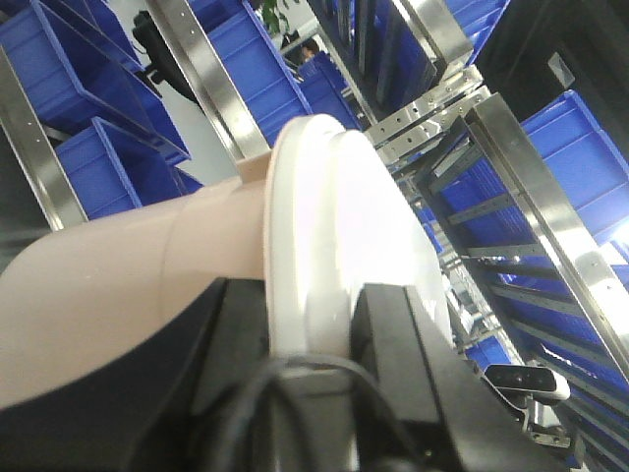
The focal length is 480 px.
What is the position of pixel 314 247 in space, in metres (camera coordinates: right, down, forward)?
(0.003, 0.007, 0.109)

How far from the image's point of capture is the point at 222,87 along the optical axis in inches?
44.60

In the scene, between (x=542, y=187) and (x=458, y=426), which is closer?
(x=458, y=426)

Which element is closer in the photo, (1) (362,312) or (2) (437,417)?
(2) (437,417)

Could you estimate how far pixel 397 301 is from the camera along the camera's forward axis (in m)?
0.105

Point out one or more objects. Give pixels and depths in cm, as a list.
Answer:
- white bin [129,284]: 14.5 cm

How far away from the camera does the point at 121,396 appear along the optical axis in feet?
0.226

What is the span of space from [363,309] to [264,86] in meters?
1.243

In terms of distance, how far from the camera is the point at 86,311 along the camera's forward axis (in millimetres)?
147

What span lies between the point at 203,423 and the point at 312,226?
0.163 ft

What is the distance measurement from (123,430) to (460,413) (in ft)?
0.155

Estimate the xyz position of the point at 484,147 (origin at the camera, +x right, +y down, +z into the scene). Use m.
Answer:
(0.410, -0.153, 1.100)

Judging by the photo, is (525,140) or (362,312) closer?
(362,312)

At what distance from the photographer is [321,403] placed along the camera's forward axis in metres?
0.092

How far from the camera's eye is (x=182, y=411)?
0.071 meters

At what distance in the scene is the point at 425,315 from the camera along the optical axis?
0.103m

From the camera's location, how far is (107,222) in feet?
0.551

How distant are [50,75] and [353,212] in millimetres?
1457
